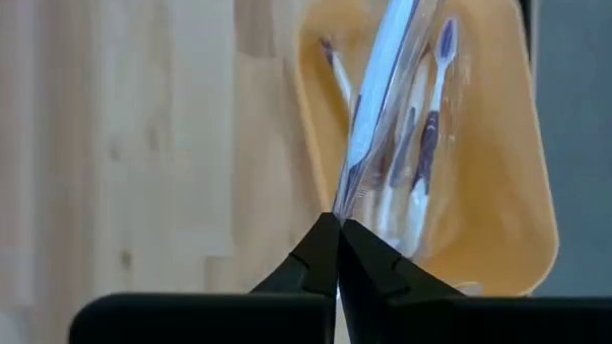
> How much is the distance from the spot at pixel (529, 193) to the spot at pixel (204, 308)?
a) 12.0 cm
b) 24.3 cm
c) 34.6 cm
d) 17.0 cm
b) 24.3 cm
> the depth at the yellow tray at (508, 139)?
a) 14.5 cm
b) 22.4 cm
b) 22.4 cm
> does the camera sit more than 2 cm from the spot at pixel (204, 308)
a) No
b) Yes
b) Yes
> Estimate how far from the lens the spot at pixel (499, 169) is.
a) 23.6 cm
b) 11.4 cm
a) 23.6 cm
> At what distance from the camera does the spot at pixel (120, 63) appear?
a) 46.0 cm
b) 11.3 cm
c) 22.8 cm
c) 22.8 cm
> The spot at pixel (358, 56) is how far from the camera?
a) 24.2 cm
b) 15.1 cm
a) 24.2 cm
